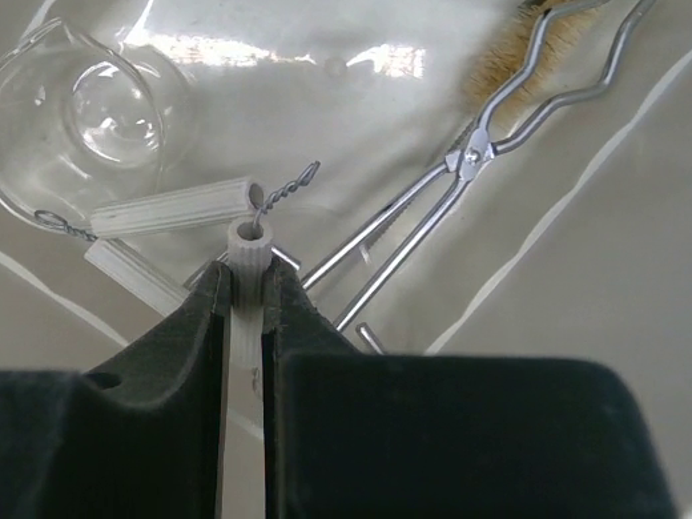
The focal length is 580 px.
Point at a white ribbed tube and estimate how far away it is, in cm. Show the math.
Pixel: (202, 205)
Edge pixels: (89, 228), (263, 193)
Size in the image = √((263 − 89)² + (228 − 193)²) = 177 px
True size ≈ 4.5 cm
Distance from the camera = focal length × true size ÷ size in the image = 580 × 4.5 ÷ 177 = 14.7 cm
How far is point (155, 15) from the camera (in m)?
0.23
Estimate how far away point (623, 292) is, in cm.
16.8
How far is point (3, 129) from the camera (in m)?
0.20
